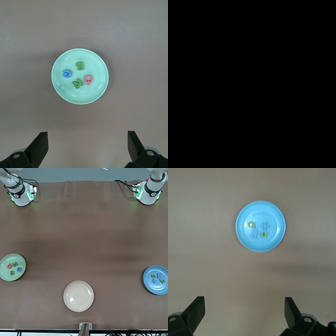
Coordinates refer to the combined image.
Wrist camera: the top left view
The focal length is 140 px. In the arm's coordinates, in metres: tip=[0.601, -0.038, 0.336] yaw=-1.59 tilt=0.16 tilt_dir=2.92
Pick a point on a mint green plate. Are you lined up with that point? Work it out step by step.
Mint green plate: pixel (80, 75)
Going straight down, the gripper lands at: (95, 76)
Offset right in the picture ≈ -0.055 m
Offset up in the picture ≈ 0.002 m
Picture right, in the arm's axes = (cos(yaw), sin(yaw)) = (cos(-1.59), sin(-1.59)) = (-0.019, -1.000)
Picture up, in the arm's axes = (-sin(yaw), cos(yaw)) = (1.000, -0.019)
Move = offset right · picture right + offset up · picture up = -0.055 · (-0.019, -1.000) + 0.002 · (1.000, -0.019) = (0.003, 0.055) m
New position = tip + move = (0.601, -0.038) + (0.003, 0.055) = (0.604, 0.017) m
Distance to move = √(0.003² + 0.055²) = 0.055 m
Lined up (within 0.02 m)? 0.055 ≥ 0.02, so no
